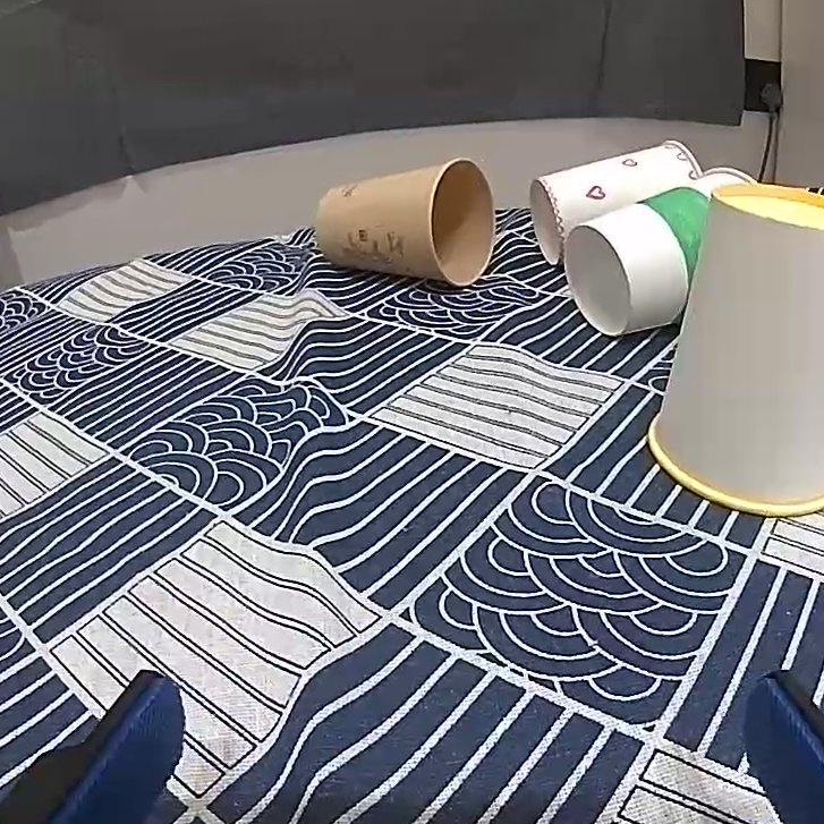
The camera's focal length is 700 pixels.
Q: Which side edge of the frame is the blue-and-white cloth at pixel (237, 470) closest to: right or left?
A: left
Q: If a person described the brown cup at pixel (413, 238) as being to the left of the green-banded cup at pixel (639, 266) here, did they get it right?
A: yes
